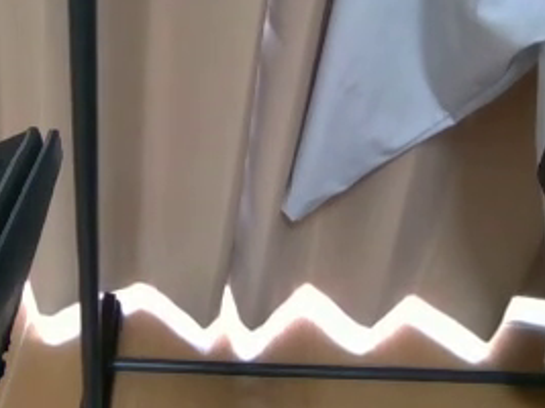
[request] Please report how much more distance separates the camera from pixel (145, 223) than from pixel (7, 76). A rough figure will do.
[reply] 16cm
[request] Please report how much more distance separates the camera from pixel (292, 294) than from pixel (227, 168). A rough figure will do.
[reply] 18cm
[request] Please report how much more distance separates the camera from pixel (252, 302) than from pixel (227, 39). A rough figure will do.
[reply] 23cm
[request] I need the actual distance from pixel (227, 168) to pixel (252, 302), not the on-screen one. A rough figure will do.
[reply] 22cm
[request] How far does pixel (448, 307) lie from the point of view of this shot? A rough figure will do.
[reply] 95cm
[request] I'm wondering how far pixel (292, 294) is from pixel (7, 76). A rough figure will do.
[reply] 47cm
